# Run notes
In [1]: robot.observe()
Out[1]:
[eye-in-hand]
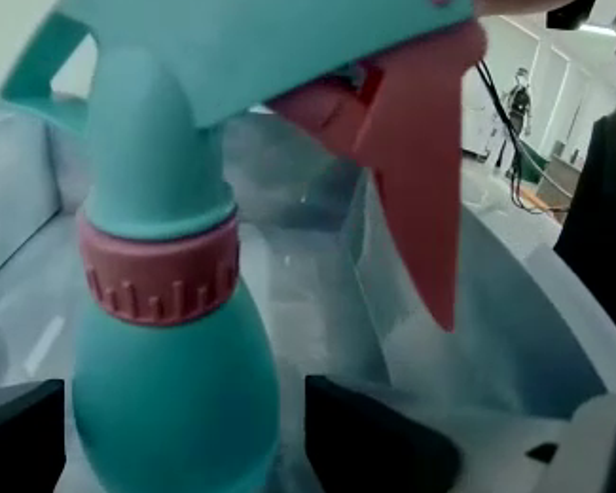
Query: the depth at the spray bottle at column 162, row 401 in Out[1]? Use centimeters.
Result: 4.8
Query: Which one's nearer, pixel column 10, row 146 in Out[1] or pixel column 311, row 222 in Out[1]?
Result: pixel column 10, row 146 in Out[1]
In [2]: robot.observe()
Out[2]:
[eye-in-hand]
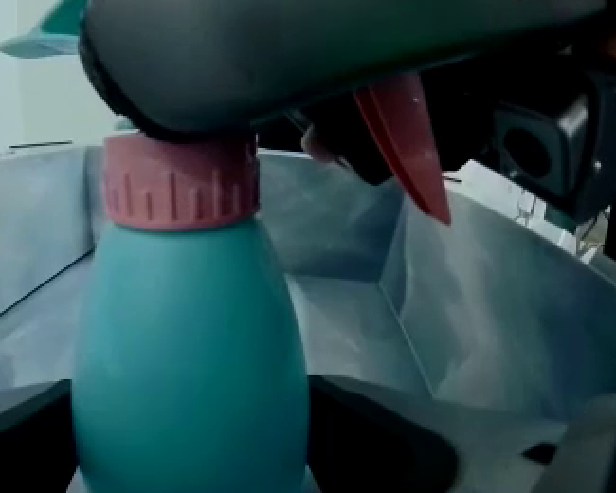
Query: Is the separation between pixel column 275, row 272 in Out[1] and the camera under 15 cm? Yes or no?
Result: no
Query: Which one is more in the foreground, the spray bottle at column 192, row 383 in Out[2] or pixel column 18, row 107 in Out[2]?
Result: spray bottle at column 192, row 383 in Out[2]
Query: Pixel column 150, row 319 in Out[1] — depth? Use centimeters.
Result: 4.6
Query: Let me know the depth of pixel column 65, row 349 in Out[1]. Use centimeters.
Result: 13.8
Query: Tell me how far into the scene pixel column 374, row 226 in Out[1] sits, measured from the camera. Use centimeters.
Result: 27.4
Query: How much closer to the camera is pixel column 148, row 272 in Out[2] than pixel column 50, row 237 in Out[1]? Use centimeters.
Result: 16.0
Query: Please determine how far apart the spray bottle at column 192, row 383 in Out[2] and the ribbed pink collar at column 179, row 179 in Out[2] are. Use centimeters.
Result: 4.0
